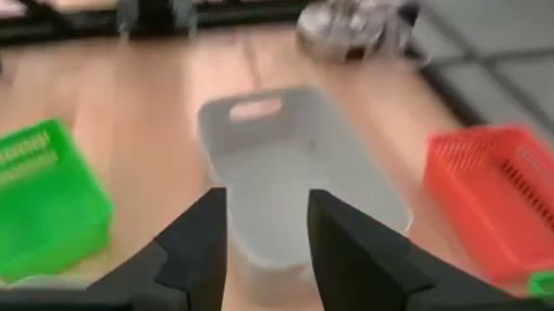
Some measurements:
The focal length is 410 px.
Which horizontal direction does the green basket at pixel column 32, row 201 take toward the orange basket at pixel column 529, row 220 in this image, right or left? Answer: Right.
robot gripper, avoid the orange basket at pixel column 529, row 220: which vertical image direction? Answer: Up.
